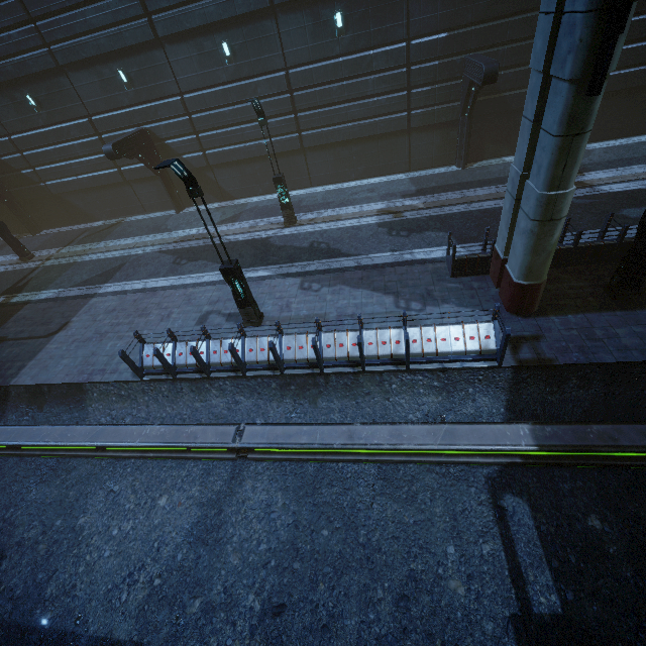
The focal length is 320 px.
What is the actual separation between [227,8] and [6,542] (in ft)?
71.2

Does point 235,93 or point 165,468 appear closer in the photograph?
point 165,468

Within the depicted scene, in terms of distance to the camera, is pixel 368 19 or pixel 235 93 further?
pixel 235 93

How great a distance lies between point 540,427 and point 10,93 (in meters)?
29.8

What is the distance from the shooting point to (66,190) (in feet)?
72.2

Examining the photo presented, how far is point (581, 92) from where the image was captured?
19.2 ft

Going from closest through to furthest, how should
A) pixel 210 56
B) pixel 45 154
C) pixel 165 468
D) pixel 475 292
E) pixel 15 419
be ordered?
pixel 165 468 < pixel 475 292 < pixel 15 419 < pixel 210 56 < pixel 45 154

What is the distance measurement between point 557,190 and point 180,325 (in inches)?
480

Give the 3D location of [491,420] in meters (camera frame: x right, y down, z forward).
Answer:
(4.35, 2.52, 8.35)

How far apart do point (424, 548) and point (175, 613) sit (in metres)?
5.41

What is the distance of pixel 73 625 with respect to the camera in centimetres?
696

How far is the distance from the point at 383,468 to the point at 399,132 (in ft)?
57.2

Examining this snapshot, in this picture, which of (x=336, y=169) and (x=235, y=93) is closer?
(x=235, y=93)

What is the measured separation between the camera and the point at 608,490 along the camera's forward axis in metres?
6.91

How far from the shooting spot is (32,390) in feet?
37.9

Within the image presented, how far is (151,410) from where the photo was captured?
10547mm

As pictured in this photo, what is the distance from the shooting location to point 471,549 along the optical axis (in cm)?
661

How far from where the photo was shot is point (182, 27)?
15570mm

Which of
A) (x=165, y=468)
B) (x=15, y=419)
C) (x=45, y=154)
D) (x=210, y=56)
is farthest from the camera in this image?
(x=45, y=154)

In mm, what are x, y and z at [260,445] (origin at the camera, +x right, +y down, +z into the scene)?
(-1616, 3192, 8406)

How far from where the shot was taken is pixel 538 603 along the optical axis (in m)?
5.87

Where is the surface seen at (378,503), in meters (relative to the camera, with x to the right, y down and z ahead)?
(1.29, 4.22, 7.57)

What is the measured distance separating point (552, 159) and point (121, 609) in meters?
13.3
